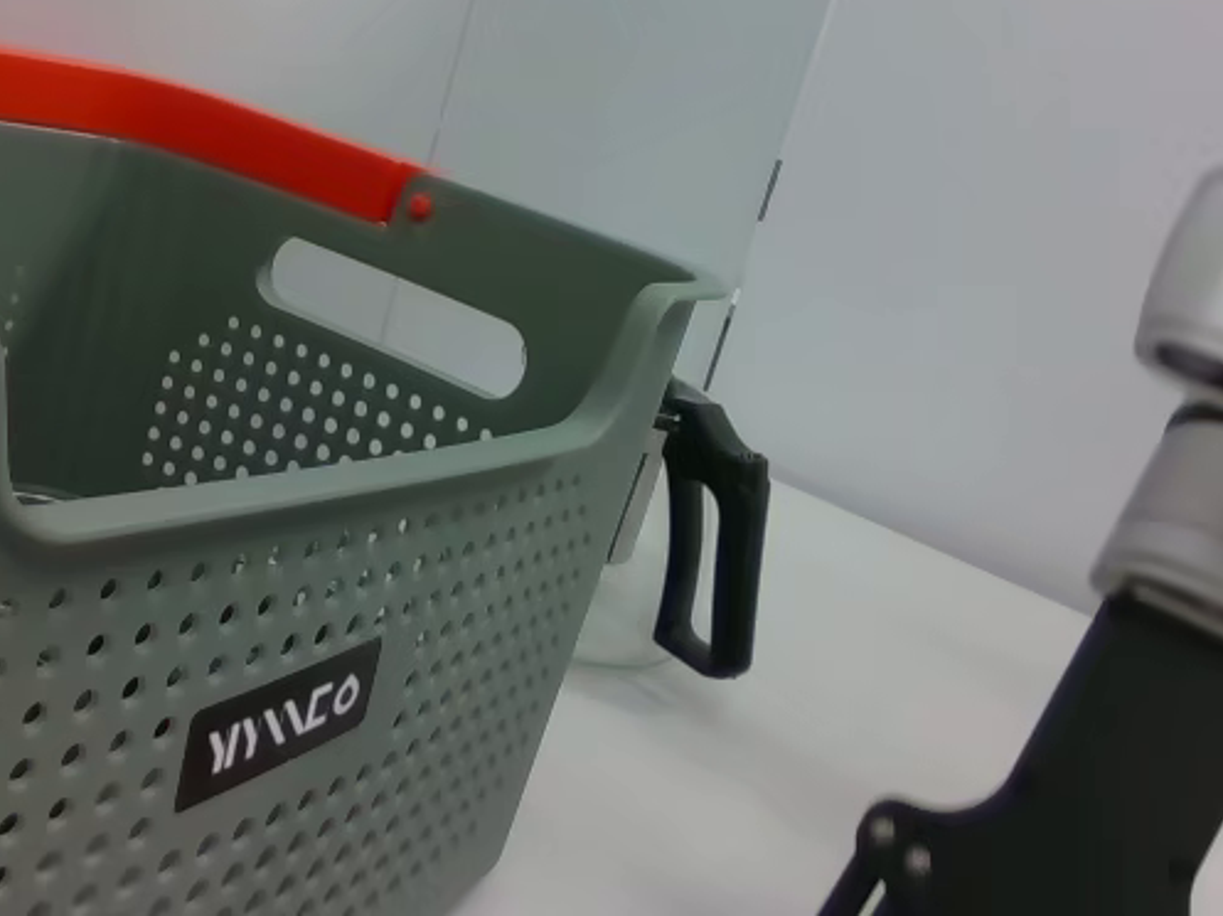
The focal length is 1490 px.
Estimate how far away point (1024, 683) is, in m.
0.749
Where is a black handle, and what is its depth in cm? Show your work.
Location: (705, 454)
Edge pixels: (707, 675), (719, 407)
Size in the image = √((719 - 707)² + (675 - 407)²) = 268 px
Actual size ≈ 10.9 cm
Depth = focal length · actual size / size in the image = 1490 · 10.9 / 268 = 60.6 cm
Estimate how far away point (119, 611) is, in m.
0.251
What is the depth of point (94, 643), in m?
0.252
